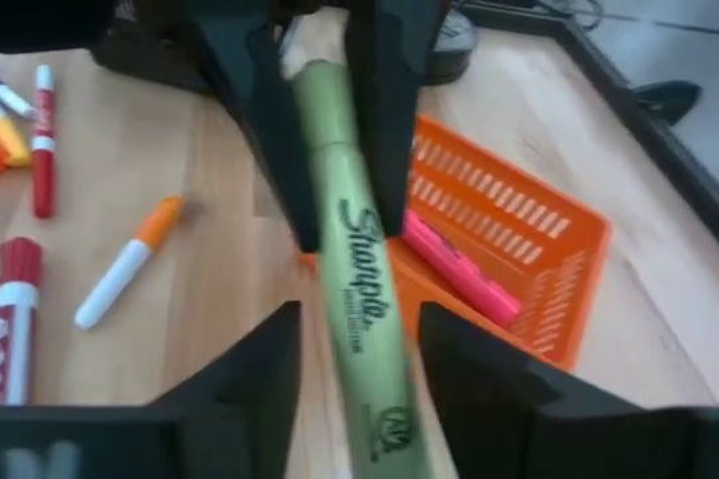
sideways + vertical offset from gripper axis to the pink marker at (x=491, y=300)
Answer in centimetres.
Right 8.7 centimetres; down 6.1 centimetres

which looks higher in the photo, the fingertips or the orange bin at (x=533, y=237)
The orange bin at (x=533, y=237)

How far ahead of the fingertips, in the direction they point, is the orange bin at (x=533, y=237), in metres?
0.150 metres

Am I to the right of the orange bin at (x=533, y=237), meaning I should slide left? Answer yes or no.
No

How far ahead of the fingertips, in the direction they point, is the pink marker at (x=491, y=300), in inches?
4.8 inches

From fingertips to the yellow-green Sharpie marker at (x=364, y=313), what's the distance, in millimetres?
16 millimetres

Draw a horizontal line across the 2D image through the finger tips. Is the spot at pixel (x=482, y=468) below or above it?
Below

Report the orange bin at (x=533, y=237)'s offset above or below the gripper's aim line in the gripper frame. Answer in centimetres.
Down 3.4 centimetres

